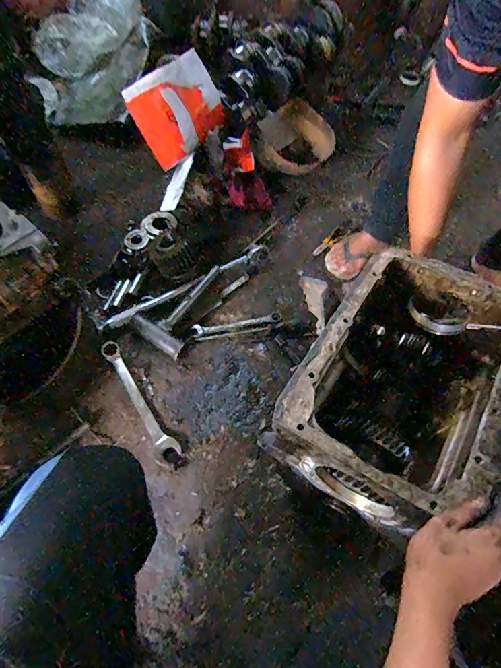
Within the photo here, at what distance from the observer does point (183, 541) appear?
700 mm

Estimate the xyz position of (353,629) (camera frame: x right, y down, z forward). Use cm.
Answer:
(16.2, 46.6, 60.0)

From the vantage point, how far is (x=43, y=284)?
69.6cm

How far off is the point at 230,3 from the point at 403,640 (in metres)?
1.92

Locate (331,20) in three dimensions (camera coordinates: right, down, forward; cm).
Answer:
(23.1, -89.2, 108.6)

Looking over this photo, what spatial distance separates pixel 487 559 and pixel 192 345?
663 millimetres

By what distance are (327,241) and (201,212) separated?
14.36 inches

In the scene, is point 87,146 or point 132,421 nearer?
point 132,421

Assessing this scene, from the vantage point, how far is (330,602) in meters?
0.63

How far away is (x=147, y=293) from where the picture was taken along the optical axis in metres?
0.94

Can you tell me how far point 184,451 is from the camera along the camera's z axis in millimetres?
776

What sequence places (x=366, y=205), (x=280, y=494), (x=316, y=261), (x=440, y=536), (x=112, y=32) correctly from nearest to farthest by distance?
1. (x=440, y=536)
2. (x=280, y=494)
3. (x=316, y=261)
4. (x=366, y=205)
5. (x=112, y=32)

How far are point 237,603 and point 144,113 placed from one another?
968 millimetres

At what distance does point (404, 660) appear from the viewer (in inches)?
13.05

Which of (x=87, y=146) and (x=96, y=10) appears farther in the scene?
(x=96, y=10)

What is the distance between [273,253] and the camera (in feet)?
3.39

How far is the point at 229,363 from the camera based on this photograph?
2.875ft

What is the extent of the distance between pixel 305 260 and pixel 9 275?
2.307ft

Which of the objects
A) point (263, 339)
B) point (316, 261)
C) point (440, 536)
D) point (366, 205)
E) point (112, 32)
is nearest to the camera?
point (440, 536)

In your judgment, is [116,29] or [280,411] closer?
[280,411]

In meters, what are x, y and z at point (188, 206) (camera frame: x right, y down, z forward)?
(-0.173, -0.354, 1.059)

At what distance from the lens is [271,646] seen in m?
0.62

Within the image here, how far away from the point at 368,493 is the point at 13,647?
43.7 centimetres
